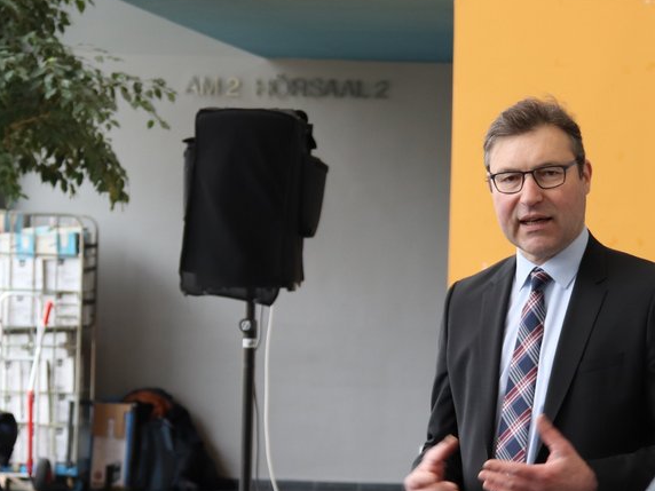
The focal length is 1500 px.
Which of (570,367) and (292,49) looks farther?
(292,49)

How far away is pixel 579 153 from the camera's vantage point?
9.72 ft

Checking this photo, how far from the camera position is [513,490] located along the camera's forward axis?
7.94 feet

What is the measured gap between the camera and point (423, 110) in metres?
11.2

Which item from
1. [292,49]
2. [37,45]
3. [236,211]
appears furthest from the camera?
[292,49]

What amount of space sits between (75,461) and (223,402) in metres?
1.20

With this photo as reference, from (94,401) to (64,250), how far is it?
3.97 ft

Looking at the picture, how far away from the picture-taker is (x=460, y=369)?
2970 millimetres

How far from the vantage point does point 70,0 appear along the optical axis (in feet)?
28.9

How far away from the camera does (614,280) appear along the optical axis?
2865 millimetres

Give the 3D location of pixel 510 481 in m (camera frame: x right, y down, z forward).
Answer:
(0.29, 0.38, 2.41)

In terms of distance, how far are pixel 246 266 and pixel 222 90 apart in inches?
246

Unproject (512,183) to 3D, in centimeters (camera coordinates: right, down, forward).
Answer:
(36, -12, 294)

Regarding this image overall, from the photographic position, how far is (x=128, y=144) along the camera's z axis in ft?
38.1

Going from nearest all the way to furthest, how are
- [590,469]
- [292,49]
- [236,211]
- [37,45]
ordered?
[590,469] → [236,211] → [37,45] → [292,49]

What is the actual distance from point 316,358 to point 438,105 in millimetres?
2109

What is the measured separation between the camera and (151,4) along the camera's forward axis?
9311mm

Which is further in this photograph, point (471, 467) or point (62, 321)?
point (62, 321)

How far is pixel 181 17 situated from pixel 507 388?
23.8ft

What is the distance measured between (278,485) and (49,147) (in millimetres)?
3991

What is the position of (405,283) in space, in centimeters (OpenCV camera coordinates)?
(59, 28, 1123)

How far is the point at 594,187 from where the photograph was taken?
240 inches
